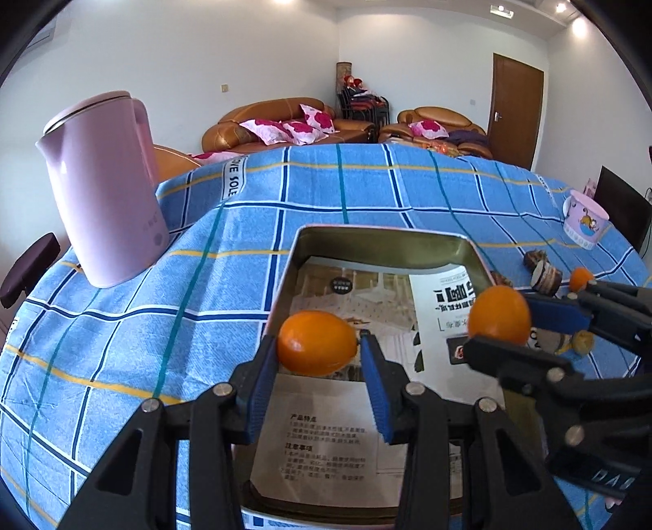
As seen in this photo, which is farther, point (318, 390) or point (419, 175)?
point (419, 175)

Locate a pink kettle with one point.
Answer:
[102,188]

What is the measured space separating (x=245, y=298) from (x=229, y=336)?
0.039m

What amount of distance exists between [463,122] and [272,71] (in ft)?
8.803

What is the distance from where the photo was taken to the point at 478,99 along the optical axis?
8.128 ft

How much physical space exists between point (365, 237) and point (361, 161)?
0.195 m

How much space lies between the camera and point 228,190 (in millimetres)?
321

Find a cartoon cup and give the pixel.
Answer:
(585, 222)

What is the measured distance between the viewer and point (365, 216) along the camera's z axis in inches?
11.62

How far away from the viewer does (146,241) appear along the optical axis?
23.8cm

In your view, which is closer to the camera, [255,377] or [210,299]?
[255,377]

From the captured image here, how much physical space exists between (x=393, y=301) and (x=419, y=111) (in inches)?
154.21

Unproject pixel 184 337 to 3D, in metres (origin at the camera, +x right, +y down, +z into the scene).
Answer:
(-0.105, 0.046, 0.172)

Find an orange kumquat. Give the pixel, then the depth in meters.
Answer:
[317,341], 0.108 meters

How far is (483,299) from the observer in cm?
10.2

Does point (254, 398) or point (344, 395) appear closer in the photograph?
point (254, 398)

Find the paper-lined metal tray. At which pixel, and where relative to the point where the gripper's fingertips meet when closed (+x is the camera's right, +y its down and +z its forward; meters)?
[379,241], offset (0.051, -0.066, 0.071)

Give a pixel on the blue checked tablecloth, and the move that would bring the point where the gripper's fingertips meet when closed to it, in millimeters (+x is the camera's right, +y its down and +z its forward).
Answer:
(122, 326), offset (-179, 9, 43)

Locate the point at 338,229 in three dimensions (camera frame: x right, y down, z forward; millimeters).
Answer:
(16, -40, 199)

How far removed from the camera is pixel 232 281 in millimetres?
217

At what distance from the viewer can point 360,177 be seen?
32.8 centimetres

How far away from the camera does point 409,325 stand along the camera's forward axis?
0.583 ft
